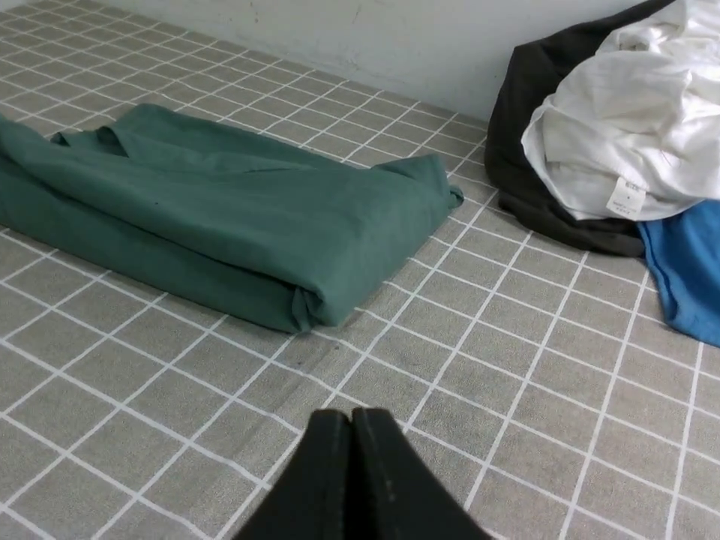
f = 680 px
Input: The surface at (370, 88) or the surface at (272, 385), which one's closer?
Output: the surface at (272, 385)
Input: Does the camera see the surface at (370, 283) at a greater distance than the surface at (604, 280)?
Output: no
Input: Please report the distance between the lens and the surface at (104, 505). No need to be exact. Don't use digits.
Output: thirteen inches
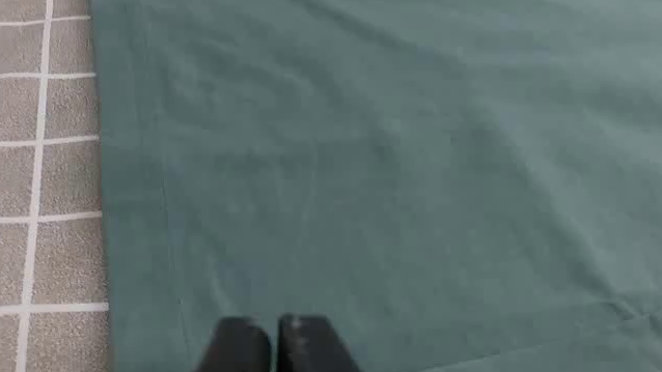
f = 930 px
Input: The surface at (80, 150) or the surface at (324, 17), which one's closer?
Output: the surface at (80, 150)
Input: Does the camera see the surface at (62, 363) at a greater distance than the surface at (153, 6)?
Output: no
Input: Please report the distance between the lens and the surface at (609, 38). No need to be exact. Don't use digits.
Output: sixteen inches
